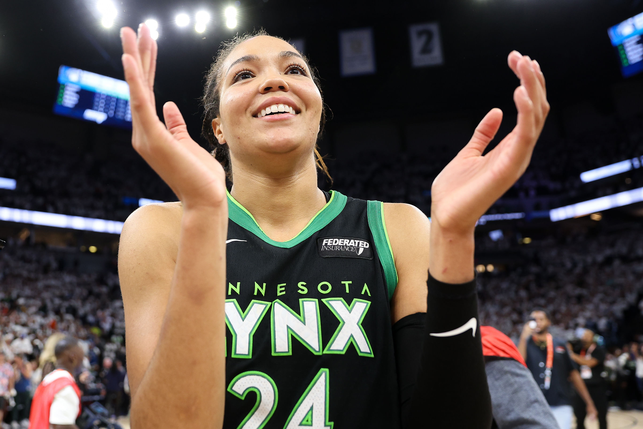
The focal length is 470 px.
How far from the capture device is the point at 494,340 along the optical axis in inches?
81.5

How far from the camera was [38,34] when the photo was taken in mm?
14977

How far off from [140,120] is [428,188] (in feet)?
73.5

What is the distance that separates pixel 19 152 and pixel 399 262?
77.2 feet

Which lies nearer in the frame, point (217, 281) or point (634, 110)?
point (217, 281)

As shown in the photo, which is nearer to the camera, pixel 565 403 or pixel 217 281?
pixel 217 281

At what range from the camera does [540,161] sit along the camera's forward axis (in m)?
23.2

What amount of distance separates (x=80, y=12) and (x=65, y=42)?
3.78 meters

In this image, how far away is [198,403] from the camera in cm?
92

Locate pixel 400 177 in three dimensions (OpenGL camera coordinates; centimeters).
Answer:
(394, 183, -2341)

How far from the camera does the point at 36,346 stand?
34.6 feet

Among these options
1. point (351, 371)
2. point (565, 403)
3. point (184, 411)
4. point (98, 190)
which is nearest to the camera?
point (184, 411)

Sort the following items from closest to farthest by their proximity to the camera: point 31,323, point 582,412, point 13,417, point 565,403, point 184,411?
point 184,411
point 565,403
point 582,412
point 13,417
point 31,323

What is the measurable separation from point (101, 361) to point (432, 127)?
1892 cm

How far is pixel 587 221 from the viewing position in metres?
24.0

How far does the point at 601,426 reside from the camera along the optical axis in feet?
21.8

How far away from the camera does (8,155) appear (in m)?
20.0

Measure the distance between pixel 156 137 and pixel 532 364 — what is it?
539 centimetres

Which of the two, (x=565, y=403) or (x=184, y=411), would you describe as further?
(x=565, y=403)

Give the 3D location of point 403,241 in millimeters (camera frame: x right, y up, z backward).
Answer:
(240, -78, -1382)

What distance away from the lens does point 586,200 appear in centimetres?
2141

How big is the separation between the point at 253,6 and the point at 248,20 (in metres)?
0.93

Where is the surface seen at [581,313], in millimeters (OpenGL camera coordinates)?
(8392, -3211, -15227)
